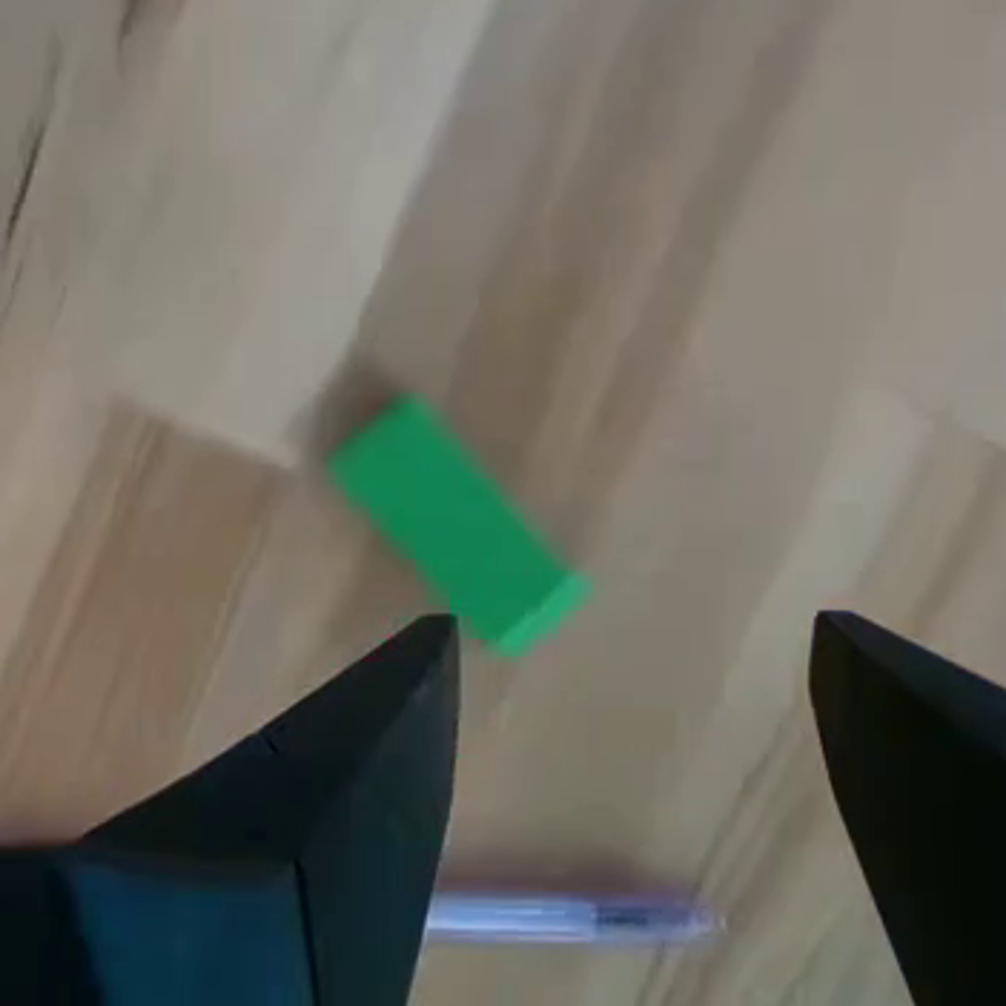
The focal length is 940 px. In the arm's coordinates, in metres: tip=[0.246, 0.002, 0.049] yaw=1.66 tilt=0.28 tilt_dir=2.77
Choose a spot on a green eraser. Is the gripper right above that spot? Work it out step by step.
Green eraser: pixel (457, 525)
Going straight down, the gripper lands at: (576, 557)
Offset right in the picture ≈ -0.022 m
Offset up in the picture ≈ 0.007 m
Picture right, in the arm's axes = (cos(yaw), sin(yaw)) = (cos(1.66), sin(1.66)) = (-0.089, 0.996)
Picture up, in the arm's axes = (-sin(yaw), cos(yaw)) = (-0.996, -0.089)
Move = offset right * picture right + offset up * picture up = -0.022 * (-0.089, 0.996) + 0.007 * (-0.996, -0.089) = (-0.005, -0.023) m
New position = tip + move = (0.246, 0.002) + (-0.005, -0.023) = (0.241, -0.021) m
Distance to move = sqrt((-0.005)^2 + (-0.023)^2) = 0.024 m
Lined up (within 0.02 m)? 0.024 >= 0.02, so no
